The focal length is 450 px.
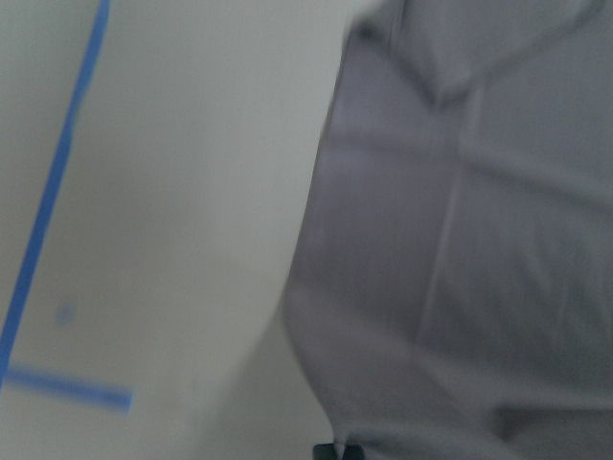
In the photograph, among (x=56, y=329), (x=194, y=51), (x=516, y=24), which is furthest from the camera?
(x=516, y=24)

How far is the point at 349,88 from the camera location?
1.126 ft

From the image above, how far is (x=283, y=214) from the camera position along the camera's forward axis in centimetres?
33.1

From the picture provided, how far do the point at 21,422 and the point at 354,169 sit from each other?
29.5cm

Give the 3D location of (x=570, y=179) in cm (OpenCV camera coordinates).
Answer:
(20.8, -4.2, 35.1)

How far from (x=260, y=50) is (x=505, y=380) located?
30.9 centimetres

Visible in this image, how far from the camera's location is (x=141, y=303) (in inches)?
12.49

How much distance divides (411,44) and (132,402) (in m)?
0.337

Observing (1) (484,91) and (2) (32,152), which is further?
(1) (484,91)

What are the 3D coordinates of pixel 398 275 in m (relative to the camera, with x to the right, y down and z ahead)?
(0.069, 0.032, 0.334)

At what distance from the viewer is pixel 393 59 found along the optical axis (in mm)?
347

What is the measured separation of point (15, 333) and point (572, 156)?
43.6 cm

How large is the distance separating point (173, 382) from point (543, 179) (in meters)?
0.318

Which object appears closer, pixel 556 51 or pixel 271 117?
pixel 271 117

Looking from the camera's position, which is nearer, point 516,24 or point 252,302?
point 252,302

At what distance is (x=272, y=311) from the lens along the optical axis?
324mm

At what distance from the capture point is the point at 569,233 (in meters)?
0.348

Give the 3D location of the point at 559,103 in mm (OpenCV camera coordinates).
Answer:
(202, -103, 356)

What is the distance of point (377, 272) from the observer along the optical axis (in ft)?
1.093

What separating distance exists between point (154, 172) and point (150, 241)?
0.166 ft

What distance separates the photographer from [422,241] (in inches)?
13.31

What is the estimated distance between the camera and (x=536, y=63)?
357 mm

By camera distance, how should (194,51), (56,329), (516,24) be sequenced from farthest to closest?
(516,24) → (194,51) → (56,329)
